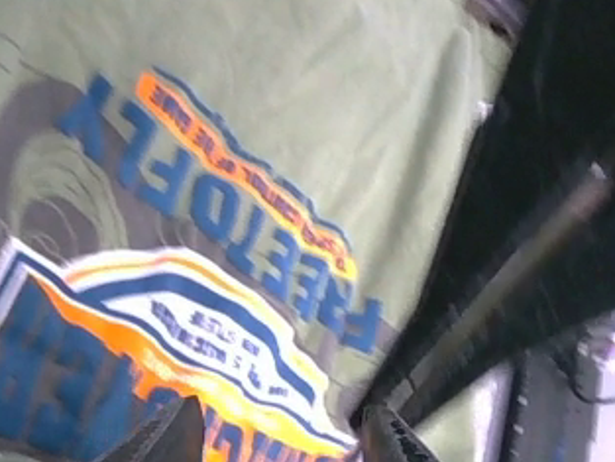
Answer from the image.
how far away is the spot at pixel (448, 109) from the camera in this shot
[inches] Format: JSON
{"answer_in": 18.1}
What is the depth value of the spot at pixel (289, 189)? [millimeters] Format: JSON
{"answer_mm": 321}
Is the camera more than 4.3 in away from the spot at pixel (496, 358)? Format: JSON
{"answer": true}
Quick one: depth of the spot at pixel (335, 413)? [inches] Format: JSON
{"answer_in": 12.3}
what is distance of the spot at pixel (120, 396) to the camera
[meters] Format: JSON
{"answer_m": 0.230}
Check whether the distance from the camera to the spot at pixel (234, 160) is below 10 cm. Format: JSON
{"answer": false}
